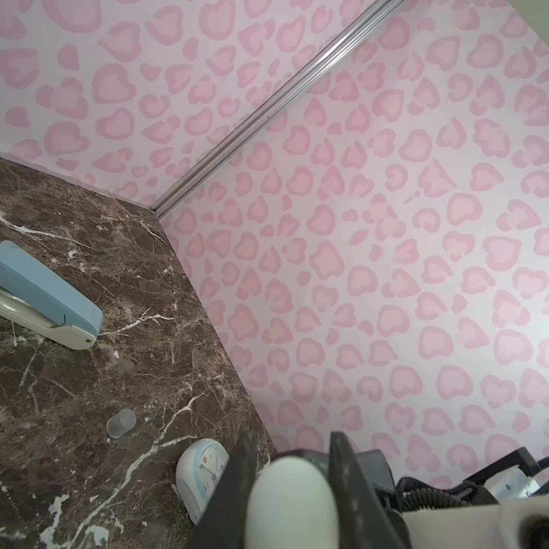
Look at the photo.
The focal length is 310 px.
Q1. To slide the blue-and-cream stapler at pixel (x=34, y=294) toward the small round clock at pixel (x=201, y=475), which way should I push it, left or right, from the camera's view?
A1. right

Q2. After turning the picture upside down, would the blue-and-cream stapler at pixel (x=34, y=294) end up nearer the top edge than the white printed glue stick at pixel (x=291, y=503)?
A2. no

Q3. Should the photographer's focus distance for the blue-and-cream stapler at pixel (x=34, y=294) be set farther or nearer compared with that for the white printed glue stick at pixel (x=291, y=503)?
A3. farther

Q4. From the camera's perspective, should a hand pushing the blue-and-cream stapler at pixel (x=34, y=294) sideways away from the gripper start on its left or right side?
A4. right

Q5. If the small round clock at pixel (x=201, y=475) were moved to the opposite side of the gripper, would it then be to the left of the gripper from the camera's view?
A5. no

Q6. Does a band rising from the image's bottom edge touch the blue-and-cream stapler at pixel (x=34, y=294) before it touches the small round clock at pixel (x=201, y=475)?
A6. no

